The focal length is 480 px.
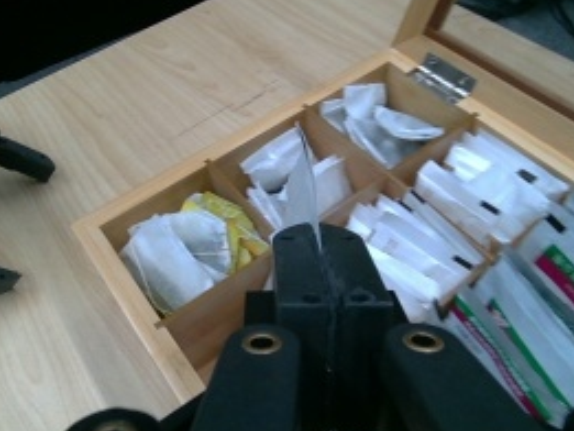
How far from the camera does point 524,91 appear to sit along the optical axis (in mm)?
267

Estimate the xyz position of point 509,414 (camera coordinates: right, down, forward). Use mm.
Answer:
(26, 23, 55)

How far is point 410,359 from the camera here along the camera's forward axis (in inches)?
2.63

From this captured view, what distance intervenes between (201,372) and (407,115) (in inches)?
7.52

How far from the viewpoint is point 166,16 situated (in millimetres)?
574

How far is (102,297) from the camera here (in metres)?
0.299

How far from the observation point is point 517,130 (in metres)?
0.268

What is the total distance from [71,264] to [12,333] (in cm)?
5.5

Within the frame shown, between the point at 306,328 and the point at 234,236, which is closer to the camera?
the point at 306,328

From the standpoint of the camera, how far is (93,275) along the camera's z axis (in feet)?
1.014

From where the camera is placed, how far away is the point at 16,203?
34.8 cm

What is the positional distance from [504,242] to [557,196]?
46 mm

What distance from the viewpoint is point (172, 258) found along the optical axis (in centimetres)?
23.2

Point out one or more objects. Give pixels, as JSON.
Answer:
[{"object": "thin white sachet", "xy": [308, 181]}, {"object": "box", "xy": [141, 289]}]

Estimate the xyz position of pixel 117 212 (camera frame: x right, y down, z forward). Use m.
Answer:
(-0.088, -0.002, 0.245)

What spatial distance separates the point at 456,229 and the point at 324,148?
94 mm

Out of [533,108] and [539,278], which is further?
[533,108]

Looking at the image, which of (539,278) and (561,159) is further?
(561,159)
